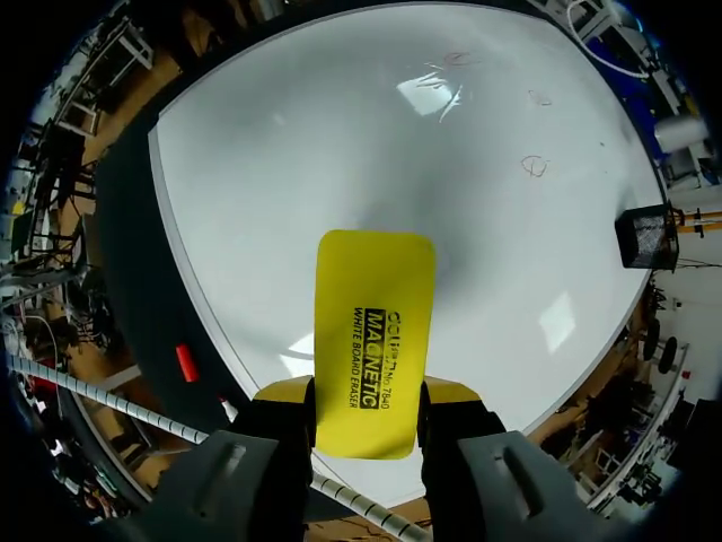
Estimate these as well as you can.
> the depth at the point at (182, 220)? I need it in inches.
about 6.8 inches
> So how far away from us is the yellow eraser at (372, 328) in this picture? I need it in inches.
about 3.4 inches
> Out of the point at (205, 238) and the point at (447, 384), which one is the farther away?
the point at (205, 238)
> Give me the depth of the point at (357, 471). I need it in inches.
about 7.3 inches
> In this picture, how far from the camera is the point at (275, 270)? I need it in inches.
about 7.0 inches
